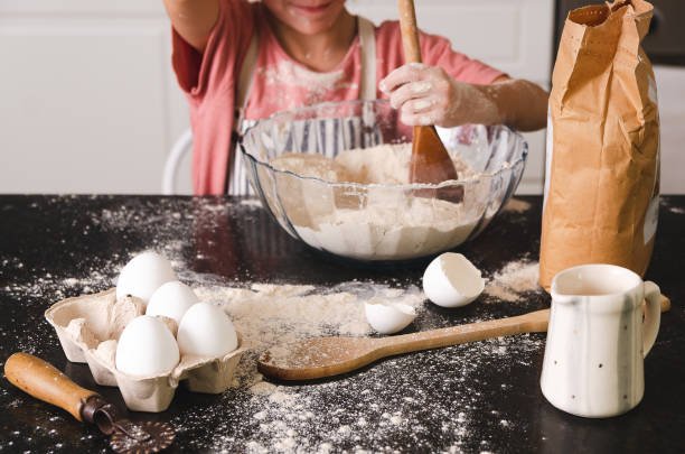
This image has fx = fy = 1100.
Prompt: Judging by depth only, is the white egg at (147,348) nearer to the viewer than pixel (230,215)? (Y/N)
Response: Y

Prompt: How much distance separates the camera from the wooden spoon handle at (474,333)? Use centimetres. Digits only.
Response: 85.5

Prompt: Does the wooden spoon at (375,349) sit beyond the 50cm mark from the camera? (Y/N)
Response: Y

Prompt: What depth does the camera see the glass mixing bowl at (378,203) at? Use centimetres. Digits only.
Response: 94.4

